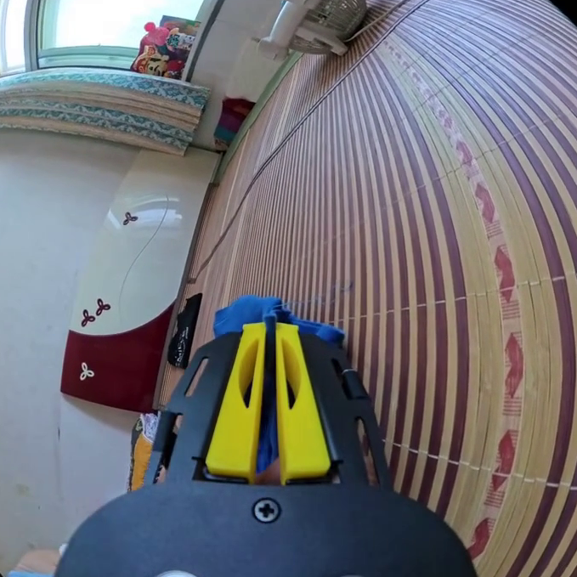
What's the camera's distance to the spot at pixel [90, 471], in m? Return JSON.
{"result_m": 0.82}
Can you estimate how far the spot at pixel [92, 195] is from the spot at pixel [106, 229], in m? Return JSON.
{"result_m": 0.37}
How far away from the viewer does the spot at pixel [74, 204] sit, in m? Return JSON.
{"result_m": 1.25}
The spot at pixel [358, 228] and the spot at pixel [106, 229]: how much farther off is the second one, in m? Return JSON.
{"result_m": 1.07}
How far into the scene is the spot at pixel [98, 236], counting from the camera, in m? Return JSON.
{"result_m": 1.26}
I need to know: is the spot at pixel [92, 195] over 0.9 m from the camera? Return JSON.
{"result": true}
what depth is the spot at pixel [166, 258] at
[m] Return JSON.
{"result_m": 1.39}
